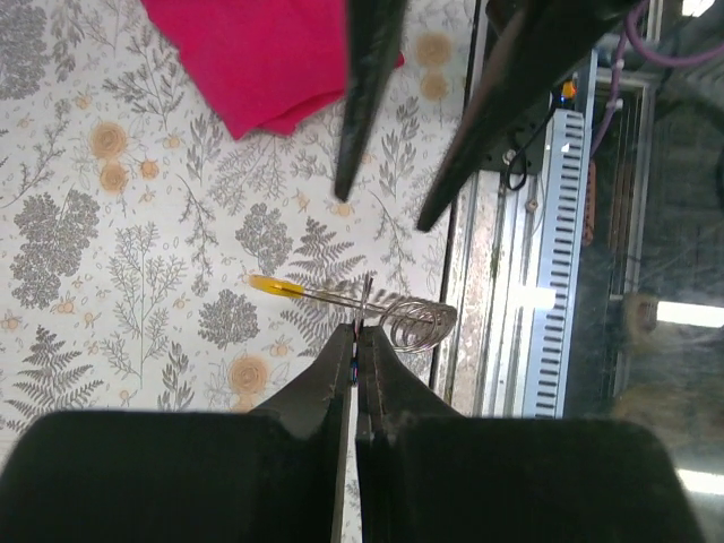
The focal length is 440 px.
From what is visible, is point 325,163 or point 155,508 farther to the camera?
point 325,163

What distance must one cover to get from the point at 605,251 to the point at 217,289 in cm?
39.9

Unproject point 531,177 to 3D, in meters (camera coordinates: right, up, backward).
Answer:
(0.173, 0.104, -0.455)

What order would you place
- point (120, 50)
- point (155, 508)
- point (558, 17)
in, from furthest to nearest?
point (120, 50) → point (558, 17) → point (155, 508)

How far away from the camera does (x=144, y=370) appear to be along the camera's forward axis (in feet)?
1.455

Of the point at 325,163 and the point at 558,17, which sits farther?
the point at 325,163

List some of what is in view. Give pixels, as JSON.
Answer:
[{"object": "yellow key", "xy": [275, 285]}]

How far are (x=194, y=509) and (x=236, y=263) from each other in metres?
0.439

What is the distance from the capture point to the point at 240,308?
0.447m

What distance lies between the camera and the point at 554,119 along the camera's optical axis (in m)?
0.460

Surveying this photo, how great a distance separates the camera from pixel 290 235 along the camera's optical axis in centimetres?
45.1

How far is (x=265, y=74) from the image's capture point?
435 mm

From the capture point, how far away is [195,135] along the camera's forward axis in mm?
460

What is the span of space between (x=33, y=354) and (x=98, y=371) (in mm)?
72

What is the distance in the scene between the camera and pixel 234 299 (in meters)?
0.447

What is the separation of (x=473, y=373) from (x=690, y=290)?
0.239 meters

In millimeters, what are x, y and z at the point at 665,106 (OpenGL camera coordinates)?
(319, 181, -460)

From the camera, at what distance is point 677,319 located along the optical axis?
44.0 cm
